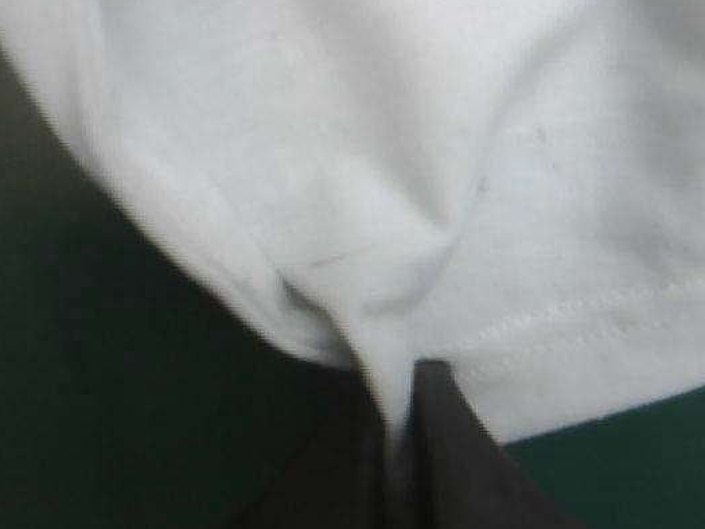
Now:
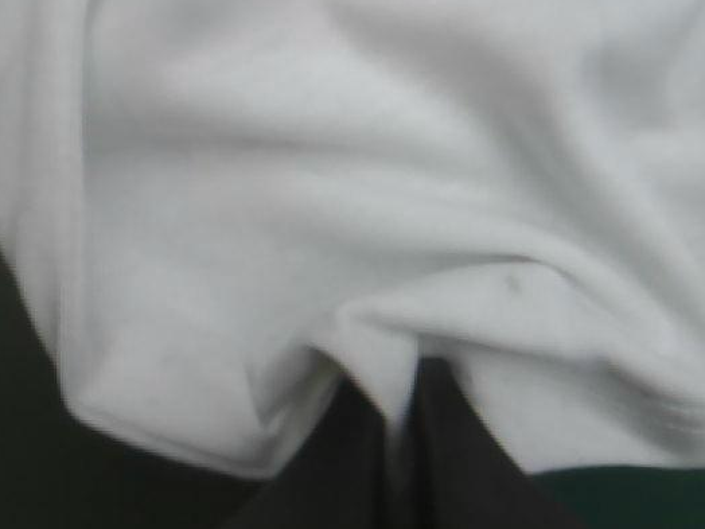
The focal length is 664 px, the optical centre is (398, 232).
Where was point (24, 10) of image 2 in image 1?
out of view
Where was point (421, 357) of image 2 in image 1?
moved
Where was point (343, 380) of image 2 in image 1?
on the gripper
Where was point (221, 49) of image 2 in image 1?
out of view
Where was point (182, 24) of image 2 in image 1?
out of view
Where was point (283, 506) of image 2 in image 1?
on the gripper
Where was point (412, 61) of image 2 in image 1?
out of view
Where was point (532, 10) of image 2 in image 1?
out of view
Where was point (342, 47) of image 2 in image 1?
out of view
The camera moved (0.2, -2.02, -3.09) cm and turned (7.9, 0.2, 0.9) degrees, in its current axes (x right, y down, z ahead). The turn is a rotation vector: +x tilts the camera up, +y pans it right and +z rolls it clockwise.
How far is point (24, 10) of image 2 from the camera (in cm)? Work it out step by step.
In image 1: out of view, so can't triangulate
Estimated depth ≈ 10.6 cm
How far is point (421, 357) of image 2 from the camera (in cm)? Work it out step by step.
In image 1: it moved, so can't triangulate
Estimated depth ≈ 11.5 cm
